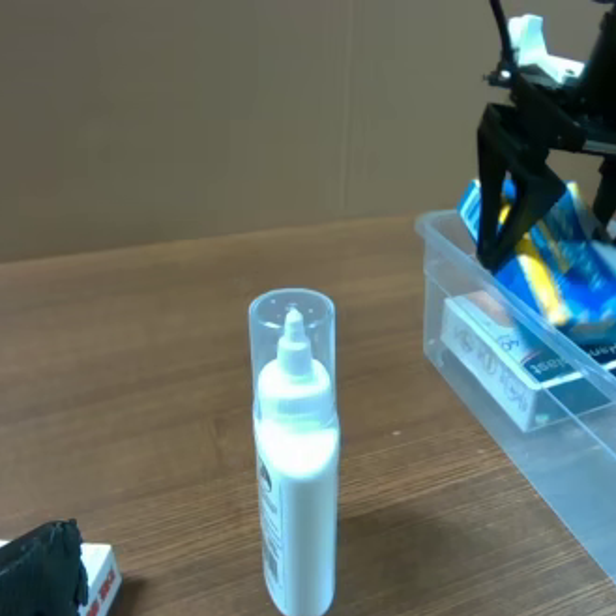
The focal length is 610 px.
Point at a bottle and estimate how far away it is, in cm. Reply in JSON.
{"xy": [296, 429], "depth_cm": 20.7}
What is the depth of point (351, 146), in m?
0.608
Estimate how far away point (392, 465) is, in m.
0.340
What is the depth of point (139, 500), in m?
0.311
